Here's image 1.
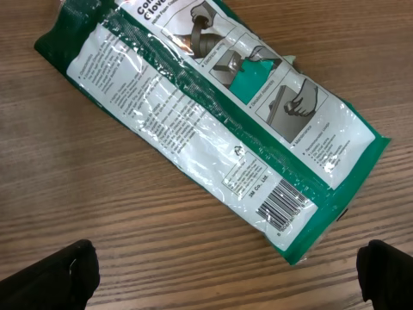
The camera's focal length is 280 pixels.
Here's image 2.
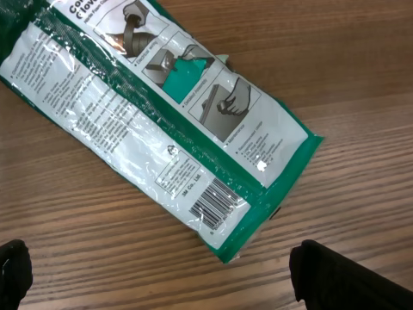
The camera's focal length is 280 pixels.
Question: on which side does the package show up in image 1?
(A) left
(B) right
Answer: (B)

